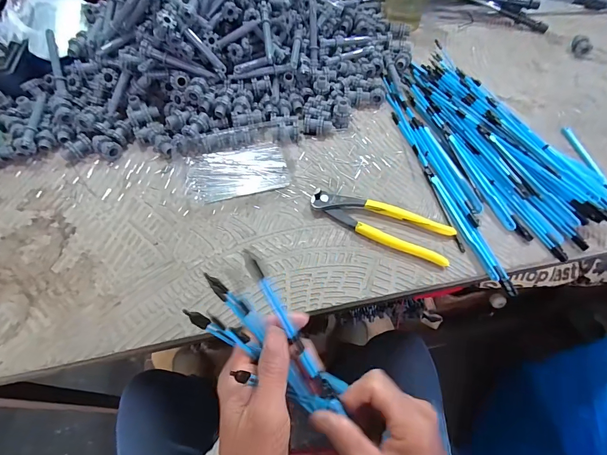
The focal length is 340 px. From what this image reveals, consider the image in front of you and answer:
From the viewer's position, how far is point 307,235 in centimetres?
39.7

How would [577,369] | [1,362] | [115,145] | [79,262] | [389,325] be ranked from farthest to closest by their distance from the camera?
[389,325] > [577,369] > [115,145] > [79,262] > [1,362]

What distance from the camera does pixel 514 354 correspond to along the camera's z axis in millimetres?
1037

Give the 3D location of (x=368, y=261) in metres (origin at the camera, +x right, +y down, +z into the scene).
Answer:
(0.072, 0.038, 0.381)

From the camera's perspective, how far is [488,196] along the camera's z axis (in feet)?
1.353

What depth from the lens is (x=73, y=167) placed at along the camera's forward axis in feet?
1.459

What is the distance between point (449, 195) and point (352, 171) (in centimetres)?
12.4

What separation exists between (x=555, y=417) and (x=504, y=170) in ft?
1.806

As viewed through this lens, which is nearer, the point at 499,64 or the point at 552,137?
the point at 552,137

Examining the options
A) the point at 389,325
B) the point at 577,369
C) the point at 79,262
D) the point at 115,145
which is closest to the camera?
the point at 79,262

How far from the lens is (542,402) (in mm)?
695

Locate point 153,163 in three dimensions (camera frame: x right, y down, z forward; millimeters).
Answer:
(-196, -84, 449)

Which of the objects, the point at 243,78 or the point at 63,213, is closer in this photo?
the point at 63,213

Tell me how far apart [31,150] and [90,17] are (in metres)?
0.223

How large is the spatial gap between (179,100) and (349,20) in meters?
0.309

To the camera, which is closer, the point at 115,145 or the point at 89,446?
the point at 115,145

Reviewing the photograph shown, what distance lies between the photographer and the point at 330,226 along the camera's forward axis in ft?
1.323

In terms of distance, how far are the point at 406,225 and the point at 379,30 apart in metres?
0.365

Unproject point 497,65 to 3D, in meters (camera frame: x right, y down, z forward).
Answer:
(0.315, -0.263, 0.553)

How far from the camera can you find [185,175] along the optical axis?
0.437 m

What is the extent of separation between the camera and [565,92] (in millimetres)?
525

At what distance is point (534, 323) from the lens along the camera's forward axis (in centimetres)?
100.2

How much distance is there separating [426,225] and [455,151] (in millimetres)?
120
